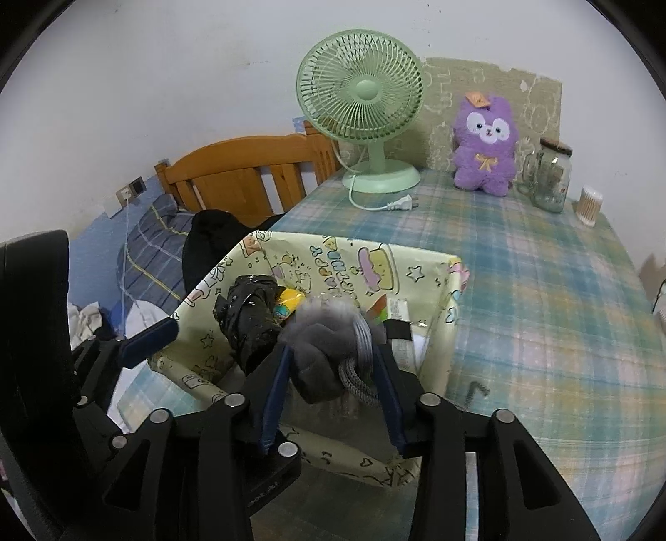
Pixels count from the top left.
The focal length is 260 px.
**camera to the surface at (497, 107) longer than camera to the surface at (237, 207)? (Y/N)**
N

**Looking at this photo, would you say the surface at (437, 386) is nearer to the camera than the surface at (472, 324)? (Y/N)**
Y

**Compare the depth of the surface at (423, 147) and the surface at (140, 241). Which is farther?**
the surface at (140, 241)

